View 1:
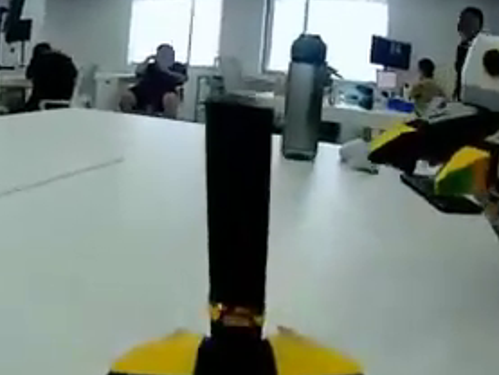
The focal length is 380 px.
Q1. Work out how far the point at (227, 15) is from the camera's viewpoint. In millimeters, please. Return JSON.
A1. {"value_mm": 4851}

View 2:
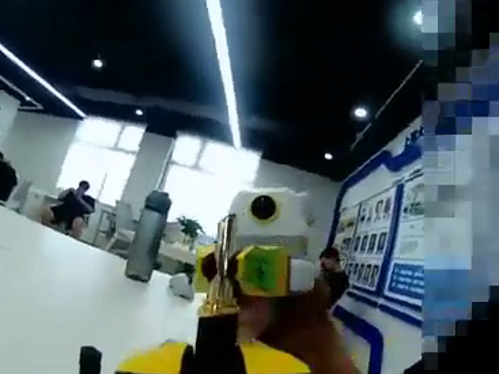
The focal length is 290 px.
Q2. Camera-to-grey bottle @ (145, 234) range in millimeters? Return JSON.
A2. {"value_mm": 674}

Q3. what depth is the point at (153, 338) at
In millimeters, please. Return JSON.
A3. {"value_mm": 345}

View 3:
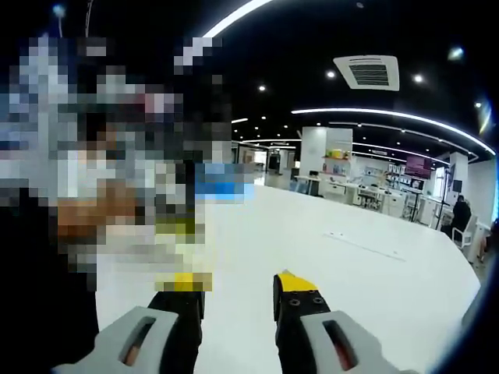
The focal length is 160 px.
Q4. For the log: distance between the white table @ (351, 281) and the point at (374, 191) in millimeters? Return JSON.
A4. {"value_mm": 3036}

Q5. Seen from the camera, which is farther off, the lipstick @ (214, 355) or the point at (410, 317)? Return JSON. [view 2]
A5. {"value": "point at (410, 317)"}

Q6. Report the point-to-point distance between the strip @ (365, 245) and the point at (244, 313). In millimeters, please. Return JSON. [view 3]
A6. {"value_mm": 417}

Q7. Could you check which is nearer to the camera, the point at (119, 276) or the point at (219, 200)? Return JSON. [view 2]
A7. {"value": "point at (119, 276)"}

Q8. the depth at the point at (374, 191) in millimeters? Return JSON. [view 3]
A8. {"value_mm": 2317}

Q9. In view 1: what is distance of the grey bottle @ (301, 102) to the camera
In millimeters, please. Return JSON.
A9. {"value_mm": 685}

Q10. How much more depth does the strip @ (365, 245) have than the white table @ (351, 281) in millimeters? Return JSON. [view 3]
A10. {"value_mm": 140}

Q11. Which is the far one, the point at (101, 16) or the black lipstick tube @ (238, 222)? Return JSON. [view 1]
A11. {"value": "point at (101, 16)"}

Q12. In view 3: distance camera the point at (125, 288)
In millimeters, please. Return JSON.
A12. {"value_mm": 185}

